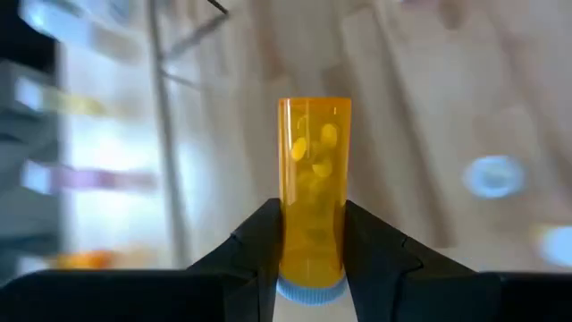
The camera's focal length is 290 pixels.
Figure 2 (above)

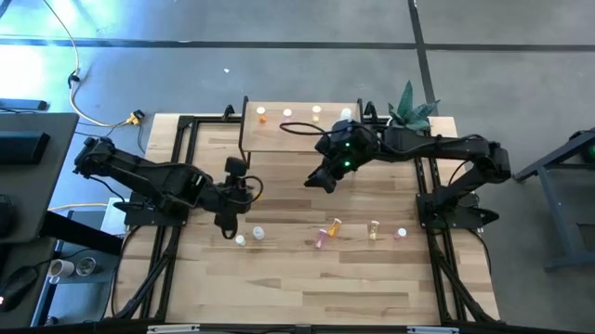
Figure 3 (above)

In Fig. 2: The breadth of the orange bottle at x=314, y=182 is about 20 millimeters.
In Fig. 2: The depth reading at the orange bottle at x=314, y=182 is 86 millimeters.
